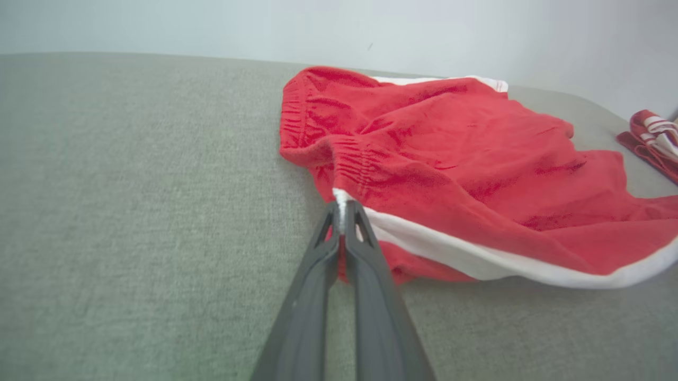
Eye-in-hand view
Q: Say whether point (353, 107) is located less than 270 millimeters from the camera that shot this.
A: Yes
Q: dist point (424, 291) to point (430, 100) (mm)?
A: Around 167 millimeters
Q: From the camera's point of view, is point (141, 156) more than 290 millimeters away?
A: No
